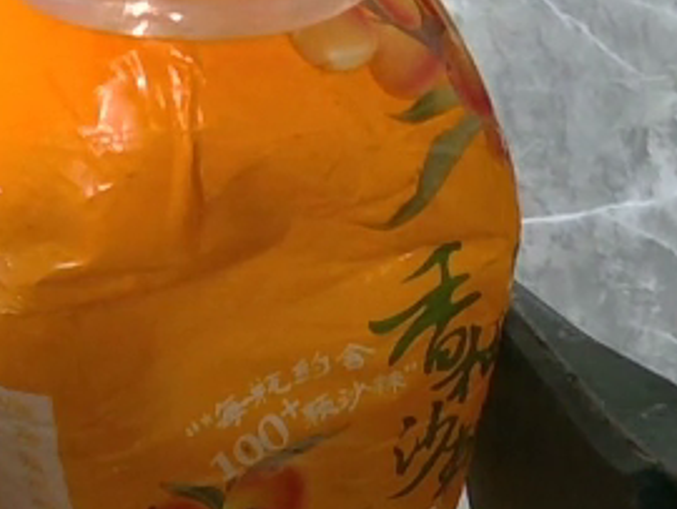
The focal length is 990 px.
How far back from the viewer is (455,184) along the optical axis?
0.096 metres

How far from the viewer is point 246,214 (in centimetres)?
8.6

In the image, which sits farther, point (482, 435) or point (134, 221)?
point (482, 435)

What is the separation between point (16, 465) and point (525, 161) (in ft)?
0.841

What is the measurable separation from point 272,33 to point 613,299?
0.835ft

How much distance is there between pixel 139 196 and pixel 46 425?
2.6cm

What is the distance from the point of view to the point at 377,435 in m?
0.106

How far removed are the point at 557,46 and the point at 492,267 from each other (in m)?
0.252

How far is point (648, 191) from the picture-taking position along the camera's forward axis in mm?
323

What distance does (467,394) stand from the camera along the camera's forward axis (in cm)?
11.3

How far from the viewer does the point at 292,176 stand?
0.283ft

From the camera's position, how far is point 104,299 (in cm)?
8.6

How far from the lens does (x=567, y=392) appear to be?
3.83 inches

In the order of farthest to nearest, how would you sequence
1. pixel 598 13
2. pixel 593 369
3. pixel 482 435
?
1. pixel 598 13
2. pixel 482 435
3. pixel 593 369

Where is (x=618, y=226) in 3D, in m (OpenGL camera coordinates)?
(0.090, 0.009, -0.322)

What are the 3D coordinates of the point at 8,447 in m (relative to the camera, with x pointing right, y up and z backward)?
(-0.033, -0.019, -0.097)

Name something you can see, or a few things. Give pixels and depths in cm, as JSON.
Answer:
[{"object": "orange bottle", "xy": [209, 307], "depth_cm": 9.0}]

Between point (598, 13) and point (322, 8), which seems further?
point (598, 13)
